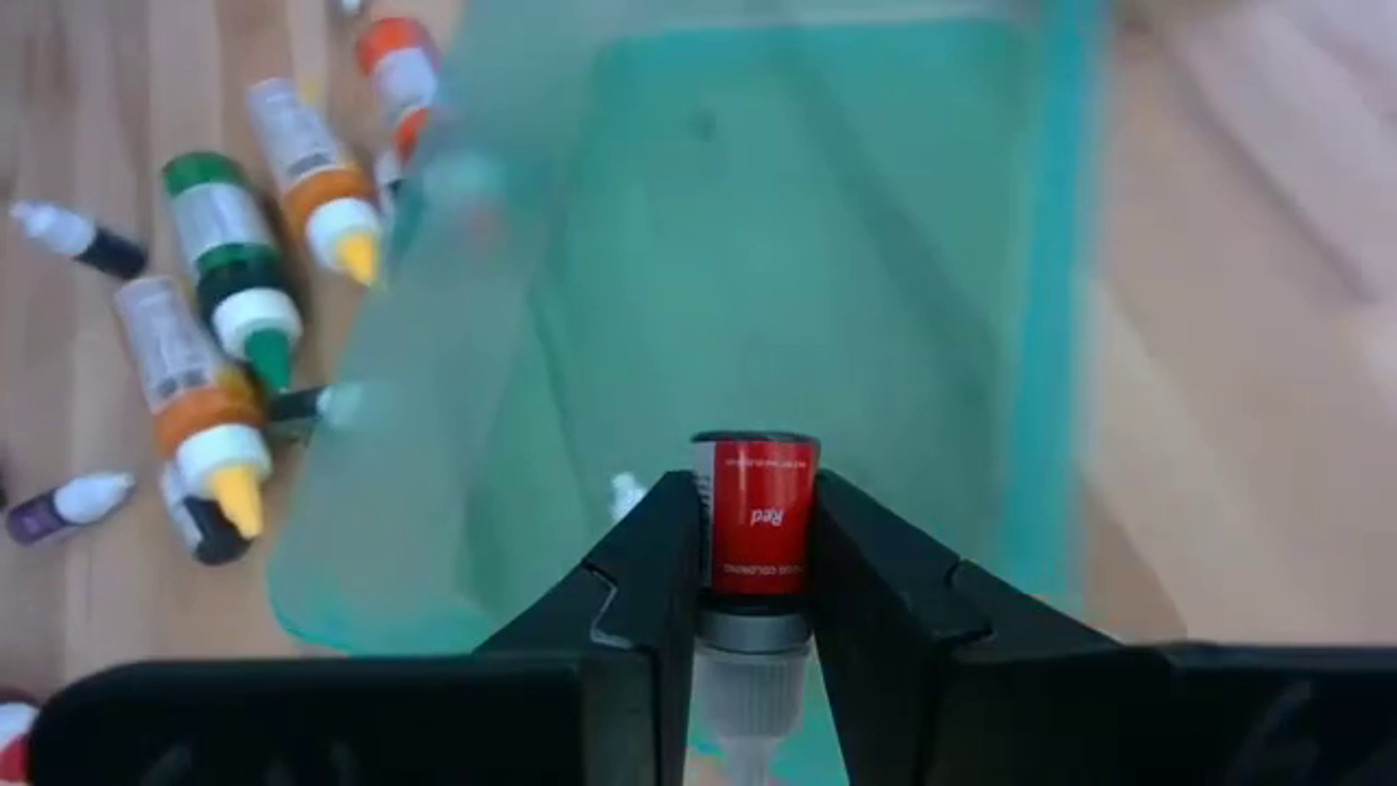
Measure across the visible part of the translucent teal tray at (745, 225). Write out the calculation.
True size ≈ 26.1 cm
Opposite edges: (356, 326), (1075, 326)
Size in pixels = 1075 - 356 = 719 px
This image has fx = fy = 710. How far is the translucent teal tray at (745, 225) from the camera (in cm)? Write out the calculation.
Distance from the camera = focal length · true size / size in pixels = 710 · 26.1 / 719 = 25.8 cm
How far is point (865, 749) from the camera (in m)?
0.082
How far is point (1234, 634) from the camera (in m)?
0.178
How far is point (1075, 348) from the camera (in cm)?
20.9
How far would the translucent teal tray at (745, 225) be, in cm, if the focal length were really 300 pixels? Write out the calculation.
Distance from the camera = focal length · true size / size in pixels = 300 · 26.1 / 719 = 10.9 cm
